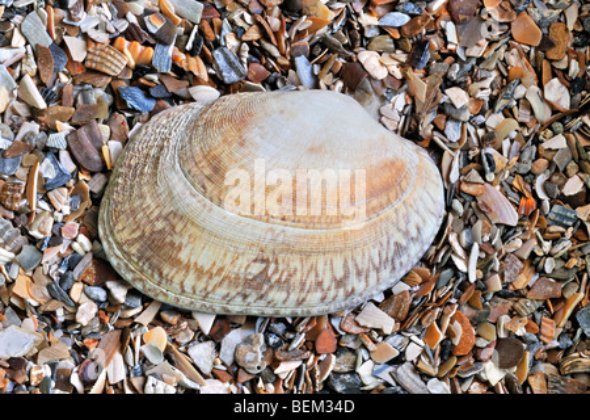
Question: how far is the large bivalve shell located at <256, 230> from the orange shell fragment located at <134, 51> in real life
(Unit: m) Answer in a sentence.
Answer: It comes to 0.034 m.

Question: At what distance from the camera does the orange shell fragment located at <134, 51> appear in m? Tell me briefly.
Answer: About 0.151 m from the camera.

Question: Length of the large bivalve shell located at <256, 230> in m? Tell me briefly.
Answer: Probably 0.048 m.

Question: What depth does the camera see the large bivalve shell located at <256, 230> at in m? Tell me briefly.
Answer: Maybe 0.140 m.

